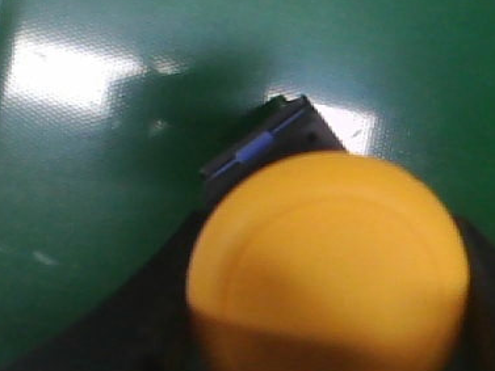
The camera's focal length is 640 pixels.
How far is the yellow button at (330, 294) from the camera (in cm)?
9.6
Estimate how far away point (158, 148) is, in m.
0.16
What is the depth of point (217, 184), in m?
0.12
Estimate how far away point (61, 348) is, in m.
0.07
